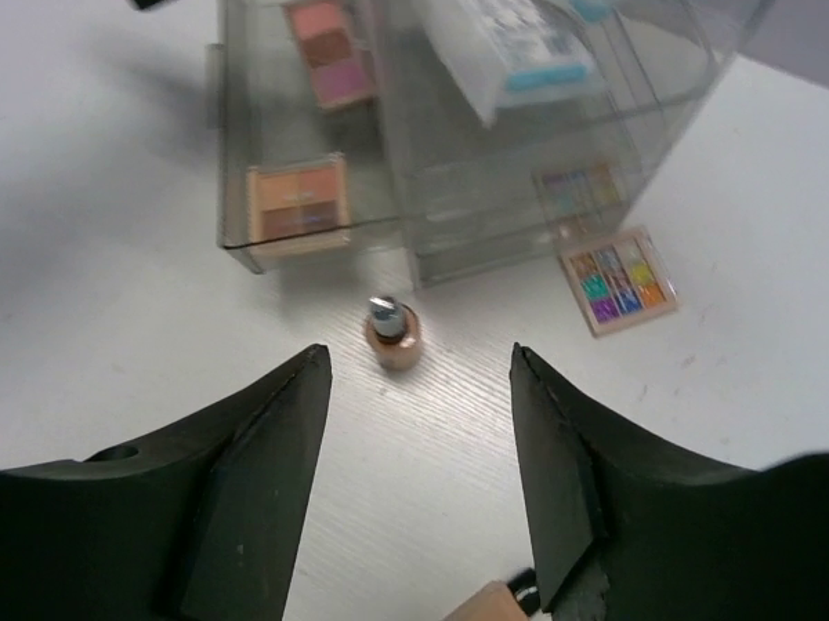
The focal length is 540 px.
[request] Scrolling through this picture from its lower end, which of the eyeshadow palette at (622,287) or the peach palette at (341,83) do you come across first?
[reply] the eyeshadow palette
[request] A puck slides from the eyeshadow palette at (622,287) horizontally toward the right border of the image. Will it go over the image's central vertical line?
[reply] no
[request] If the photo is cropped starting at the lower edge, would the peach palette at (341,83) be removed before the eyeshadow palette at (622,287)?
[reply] no
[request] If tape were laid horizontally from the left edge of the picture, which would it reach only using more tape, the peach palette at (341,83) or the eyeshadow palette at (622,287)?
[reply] the eyeshadow palette
